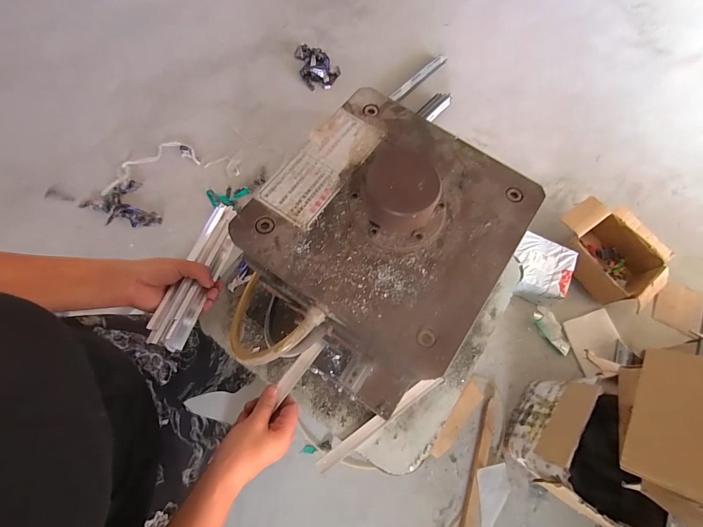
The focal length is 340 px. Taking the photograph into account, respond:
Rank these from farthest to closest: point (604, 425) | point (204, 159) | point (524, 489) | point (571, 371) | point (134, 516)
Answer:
point (204, 159), point (571, 371), point (524, 489), point (604, 425), point (134, 516)

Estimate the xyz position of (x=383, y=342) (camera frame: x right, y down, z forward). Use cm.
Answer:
(2.6, 6.4, 27.5)

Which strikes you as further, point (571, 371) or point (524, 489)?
point (571, 371)

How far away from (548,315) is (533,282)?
20.7 centimetres

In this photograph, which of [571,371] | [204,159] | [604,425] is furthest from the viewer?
[204,159]

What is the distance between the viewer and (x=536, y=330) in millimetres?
1449

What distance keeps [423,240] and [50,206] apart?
1902mm

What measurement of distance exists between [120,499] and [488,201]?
480mm

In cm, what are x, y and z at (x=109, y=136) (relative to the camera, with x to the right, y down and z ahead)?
(-128.6, -67.8, 180.5)

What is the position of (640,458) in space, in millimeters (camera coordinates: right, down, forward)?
(640, 431, 751)

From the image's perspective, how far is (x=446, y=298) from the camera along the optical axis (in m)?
0.29

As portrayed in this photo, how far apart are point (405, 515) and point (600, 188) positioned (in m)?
1.72

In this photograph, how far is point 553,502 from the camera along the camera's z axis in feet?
4.08

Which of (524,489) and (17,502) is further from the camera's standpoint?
(524,489)

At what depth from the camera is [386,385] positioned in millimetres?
471

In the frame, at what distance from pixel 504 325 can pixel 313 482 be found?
3.205 feet

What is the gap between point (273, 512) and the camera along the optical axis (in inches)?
47.47

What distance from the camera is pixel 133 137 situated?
5.846 ft

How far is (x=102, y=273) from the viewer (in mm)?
406

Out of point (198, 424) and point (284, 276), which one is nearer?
point (284, 276)

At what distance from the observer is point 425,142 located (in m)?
0.35

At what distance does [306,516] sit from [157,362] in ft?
3.26

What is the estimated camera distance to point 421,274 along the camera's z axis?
0.971 feet
